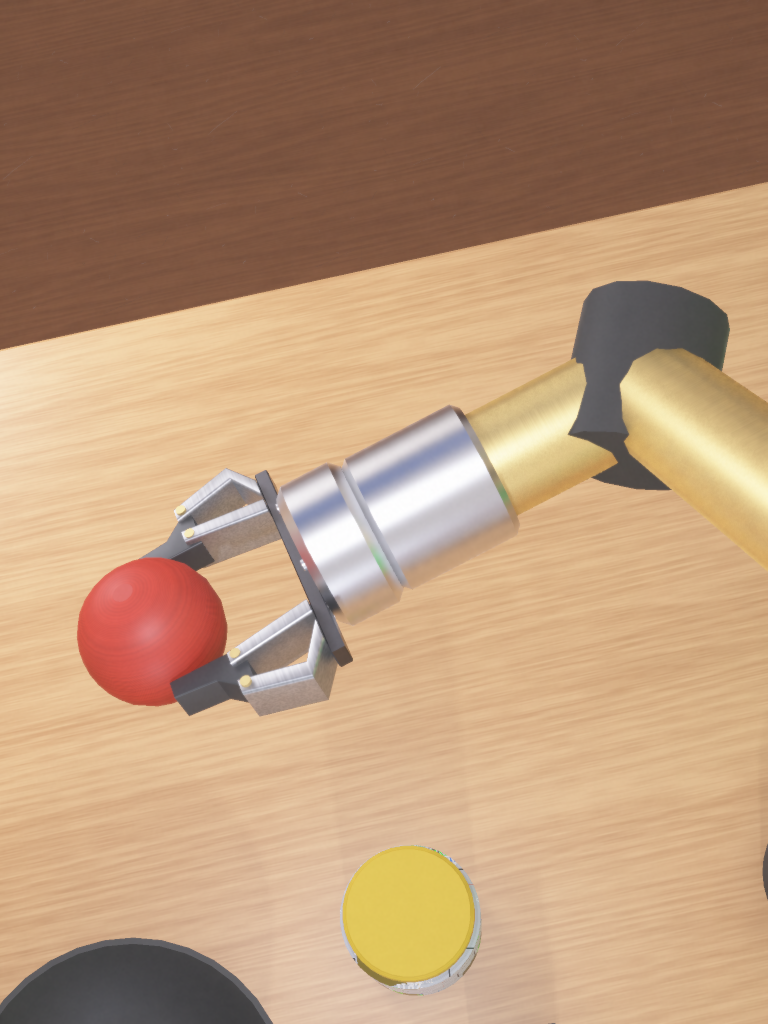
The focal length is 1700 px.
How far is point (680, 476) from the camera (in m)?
0.616
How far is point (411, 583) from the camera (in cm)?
68.1
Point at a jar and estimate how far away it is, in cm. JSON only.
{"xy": [411, 920], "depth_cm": 77.9}
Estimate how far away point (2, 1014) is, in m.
0.823
